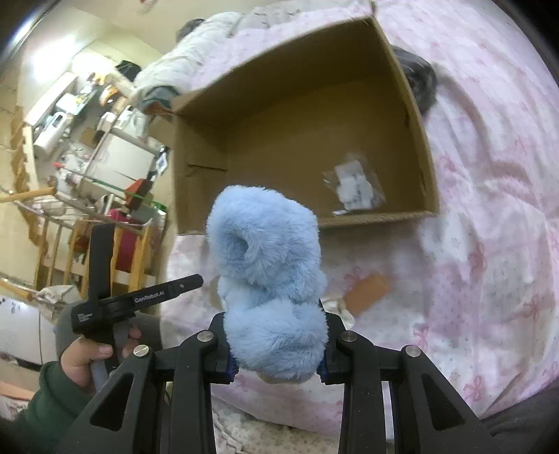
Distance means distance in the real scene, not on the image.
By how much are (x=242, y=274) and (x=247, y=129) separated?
0.297 meters

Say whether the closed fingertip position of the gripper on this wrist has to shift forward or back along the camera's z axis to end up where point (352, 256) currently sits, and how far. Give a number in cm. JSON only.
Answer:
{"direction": "forward", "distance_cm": 7.4}

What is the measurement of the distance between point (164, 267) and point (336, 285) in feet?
4.870

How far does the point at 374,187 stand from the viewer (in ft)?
0.690

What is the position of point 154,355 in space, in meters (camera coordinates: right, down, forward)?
(-0.049, 0.045, 0.067)

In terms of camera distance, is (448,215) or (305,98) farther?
(305,98)

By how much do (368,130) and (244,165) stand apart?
18.8cm

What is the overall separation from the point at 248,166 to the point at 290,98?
121mm

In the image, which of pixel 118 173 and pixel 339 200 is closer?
pixel 339 200

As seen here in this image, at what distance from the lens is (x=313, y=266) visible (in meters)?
0.070

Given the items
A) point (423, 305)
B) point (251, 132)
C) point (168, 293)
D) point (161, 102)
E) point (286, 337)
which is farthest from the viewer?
point (161, 102)

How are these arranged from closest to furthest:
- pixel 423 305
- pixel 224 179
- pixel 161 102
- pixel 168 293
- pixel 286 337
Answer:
pixel 286 337 < pixel 423 305 < pixel 168 293 < pixel 224 179 < pixel 161 102

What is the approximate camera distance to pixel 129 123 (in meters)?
1.983

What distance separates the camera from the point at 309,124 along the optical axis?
0.245 metres

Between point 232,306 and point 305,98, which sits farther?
point 305,98

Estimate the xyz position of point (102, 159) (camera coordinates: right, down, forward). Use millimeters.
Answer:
(-2050, -964, 1747)

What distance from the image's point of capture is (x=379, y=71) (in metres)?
0.173

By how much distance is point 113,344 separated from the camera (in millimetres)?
154

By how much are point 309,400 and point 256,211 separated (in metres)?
0.202

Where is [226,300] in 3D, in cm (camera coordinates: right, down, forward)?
(-1.9, 2.2, 7.7)

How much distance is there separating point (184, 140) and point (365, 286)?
293mm

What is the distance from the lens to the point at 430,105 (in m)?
0.185

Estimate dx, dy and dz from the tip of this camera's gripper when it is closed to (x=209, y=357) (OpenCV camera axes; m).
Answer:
(-0.027, 0.007, -0.059)

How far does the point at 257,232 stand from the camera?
65mm

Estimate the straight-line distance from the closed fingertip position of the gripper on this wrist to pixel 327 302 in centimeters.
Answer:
7.0

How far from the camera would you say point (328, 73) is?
0.190 meters

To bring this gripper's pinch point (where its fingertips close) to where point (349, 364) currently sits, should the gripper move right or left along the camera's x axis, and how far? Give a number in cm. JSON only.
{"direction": "right", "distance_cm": 2.6}
